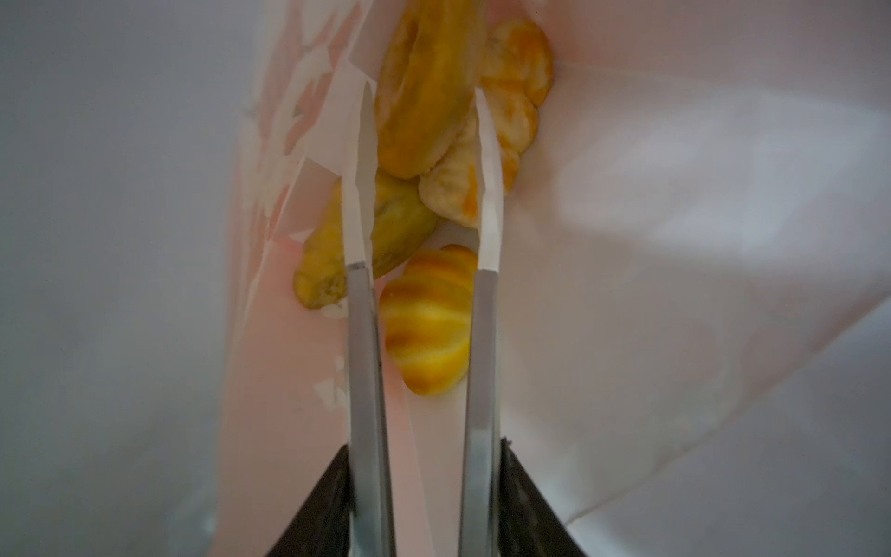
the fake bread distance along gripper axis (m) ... 0.10
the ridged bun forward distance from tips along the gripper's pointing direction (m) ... 0.08
